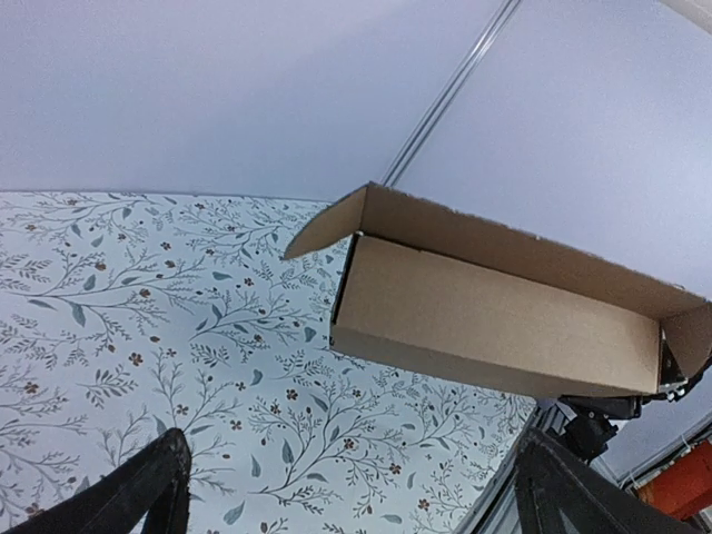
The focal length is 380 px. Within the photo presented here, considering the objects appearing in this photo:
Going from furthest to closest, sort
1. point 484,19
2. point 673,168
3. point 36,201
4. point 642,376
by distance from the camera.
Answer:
point 484,19
point 673,168
point 36,201
point 642,376

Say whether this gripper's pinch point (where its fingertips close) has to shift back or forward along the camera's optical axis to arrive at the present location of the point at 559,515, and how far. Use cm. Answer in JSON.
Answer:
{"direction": "back", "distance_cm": 1.9}

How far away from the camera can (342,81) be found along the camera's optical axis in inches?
27.78

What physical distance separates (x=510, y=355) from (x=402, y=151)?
0.865 metres

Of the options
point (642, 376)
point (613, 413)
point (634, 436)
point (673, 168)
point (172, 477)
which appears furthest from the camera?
point (634, 436)

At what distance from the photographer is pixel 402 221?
0.695ft

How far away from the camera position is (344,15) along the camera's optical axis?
0.583 meters

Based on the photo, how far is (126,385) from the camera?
0.341 meters

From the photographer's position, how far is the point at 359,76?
720mm

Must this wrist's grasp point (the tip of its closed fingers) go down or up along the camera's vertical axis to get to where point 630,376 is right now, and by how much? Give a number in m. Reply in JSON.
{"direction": "down", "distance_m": 0.032}

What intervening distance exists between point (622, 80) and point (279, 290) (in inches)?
33.96

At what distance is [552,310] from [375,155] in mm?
788

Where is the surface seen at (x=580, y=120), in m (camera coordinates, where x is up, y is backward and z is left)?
(0.321, -0.722, -0.522)

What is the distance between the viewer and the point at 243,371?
44.7cm

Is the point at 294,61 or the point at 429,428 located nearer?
the point at 429,428

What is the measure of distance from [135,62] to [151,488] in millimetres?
557

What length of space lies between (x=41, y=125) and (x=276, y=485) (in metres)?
0.563

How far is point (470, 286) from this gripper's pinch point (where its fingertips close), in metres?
0.160

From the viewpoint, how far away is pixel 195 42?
0.468 meters

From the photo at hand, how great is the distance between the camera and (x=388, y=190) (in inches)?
7.44

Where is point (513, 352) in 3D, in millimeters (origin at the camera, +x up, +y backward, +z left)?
(-58, -221, -102)

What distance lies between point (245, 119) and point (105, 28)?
0.307 m

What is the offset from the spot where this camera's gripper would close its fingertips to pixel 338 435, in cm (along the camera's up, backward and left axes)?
(-16.8, -35.3, 1.8)

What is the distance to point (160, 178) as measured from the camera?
1.988 ft

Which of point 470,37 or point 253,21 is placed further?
point 470,37

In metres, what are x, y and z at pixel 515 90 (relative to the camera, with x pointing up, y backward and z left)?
(0.419, -0.813, -0.402)

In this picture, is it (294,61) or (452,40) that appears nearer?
(294,61)
